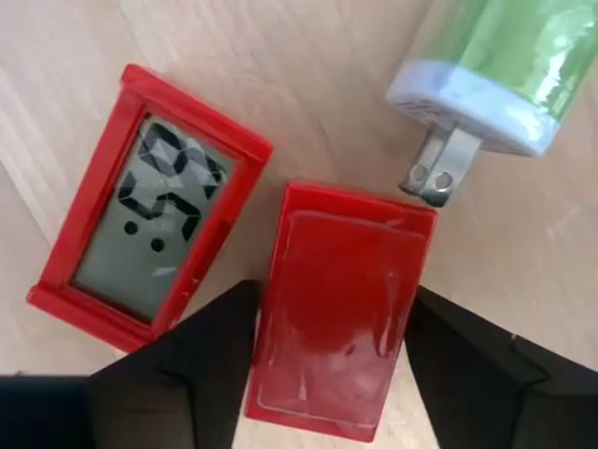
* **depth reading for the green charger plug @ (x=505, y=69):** 2.6 inches
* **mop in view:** nope
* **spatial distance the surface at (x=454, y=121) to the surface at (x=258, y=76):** 1.8 inches
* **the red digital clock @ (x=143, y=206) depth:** 3.6 inches
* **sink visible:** nope
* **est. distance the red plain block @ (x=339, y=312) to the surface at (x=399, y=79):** 2.0 inches
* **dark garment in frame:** nope
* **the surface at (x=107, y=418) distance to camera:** 1.4 inches
